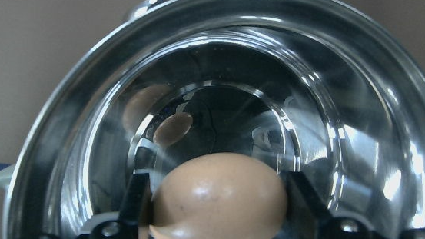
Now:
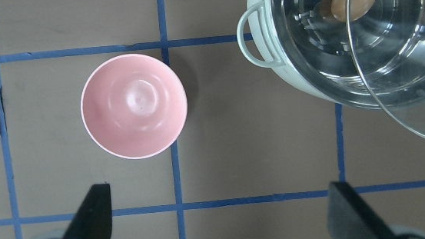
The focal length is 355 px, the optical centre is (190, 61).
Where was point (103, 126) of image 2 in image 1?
out of view
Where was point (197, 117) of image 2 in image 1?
out of view
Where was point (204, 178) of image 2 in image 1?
out of view
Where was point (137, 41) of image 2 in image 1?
out of view
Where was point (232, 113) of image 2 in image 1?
out of view
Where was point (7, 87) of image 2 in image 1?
out of view
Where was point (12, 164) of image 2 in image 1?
out of view
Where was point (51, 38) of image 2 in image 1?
out of view
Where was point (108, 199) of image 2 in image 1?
on the gripper
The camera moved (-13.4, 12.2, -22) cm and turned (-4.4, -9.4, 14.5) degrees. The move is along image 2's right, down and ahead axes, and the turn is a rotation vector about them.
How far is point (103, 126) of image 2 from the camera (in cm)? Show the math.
In image 1: out of view, so can't triangulate
Depth ≈ 47.2 cm
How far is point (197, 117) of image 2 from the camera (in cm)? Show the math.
In image 1: out of view, so can't triangulate
Depth ≈ 50.5 cm
